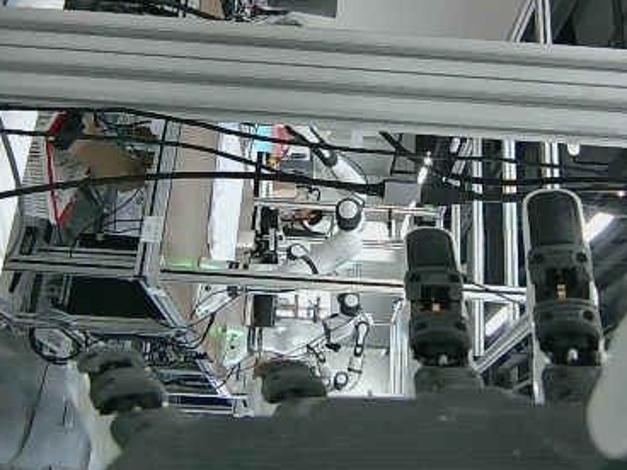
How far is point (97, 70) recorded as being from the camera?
0.508 meters

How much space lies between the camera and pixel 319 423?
0.119 metres

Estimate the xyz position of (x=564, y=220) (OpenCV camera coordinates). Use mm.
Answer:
(81, -5, 251)

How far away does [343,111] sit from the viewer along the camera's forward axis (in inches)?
19.82

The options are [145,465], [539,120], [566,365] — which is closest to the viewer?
[145,465]

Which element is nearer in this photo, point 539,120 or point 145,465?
point 145,465

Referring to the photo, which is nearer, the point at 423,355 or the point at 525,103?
the point at 423,355

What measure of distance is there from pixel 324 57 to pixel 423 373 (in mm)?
319

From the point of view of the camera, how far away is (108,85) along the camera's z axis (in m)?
0.506

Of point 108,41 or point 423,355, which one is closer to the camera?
point 423,355

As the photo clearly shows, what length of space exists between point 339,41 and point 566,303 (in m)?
0.312

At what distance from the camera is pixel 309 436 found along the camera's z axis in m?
0.115

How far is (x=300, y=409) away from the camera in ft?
0.418

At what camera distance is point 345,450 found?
11.1cm

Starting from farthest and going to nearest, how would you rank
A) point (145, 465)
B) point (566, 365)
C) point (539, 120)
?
point (539, 120)
point (566, 365)
point (145, 465)

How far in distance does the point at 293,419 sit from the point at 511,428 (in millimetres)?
32

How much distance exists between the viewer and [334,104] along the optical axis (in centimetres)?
50.1

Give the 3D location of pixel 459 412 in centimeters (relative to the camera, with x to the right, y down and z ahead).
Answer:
(2.2, 2.7, 12.1)

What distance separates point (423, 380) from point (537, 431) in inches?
4.29

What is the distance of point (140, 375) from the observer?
20.0cm

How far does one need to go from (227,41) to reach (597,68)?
0.241 metres

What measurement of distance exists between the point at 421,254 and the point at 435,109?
0.270 meters

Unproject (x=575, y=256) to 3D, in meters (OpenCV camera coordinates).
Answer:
(0.081, 0.007, 0.243)
